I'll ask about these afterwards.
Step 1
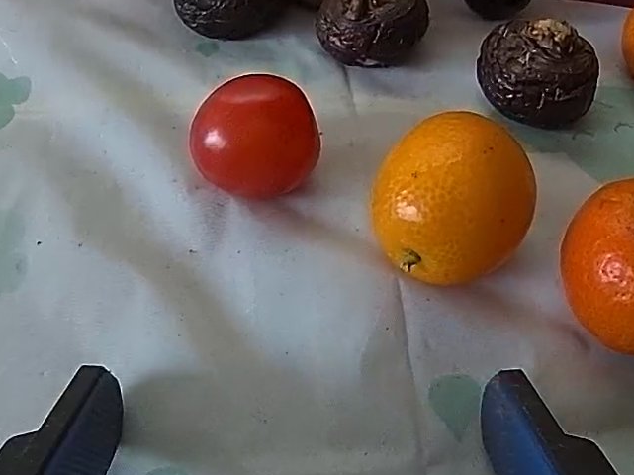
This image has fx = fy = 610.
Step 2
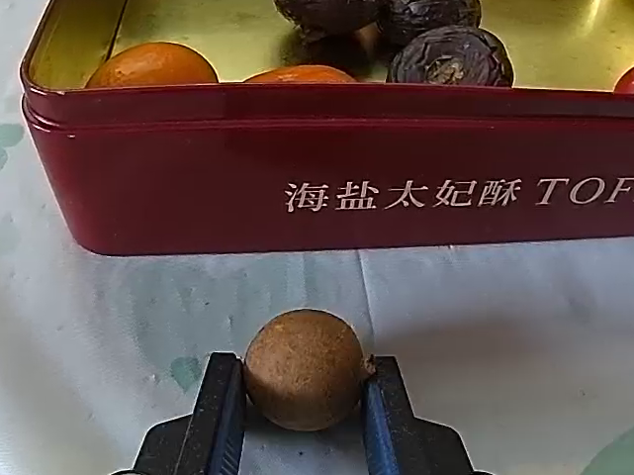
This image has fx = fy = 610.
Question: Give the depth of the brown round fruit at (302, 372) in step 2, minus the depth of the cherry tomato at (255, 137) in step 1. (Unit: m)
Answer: -0.03

